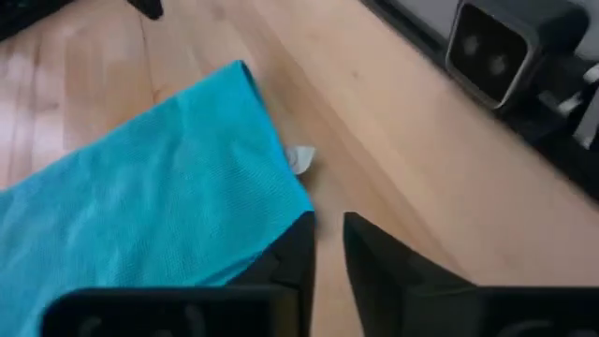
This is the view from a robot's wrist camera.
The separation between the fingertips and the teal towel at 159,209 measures 131 millimetres.
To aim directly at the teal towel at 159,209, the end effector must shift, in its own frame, down.
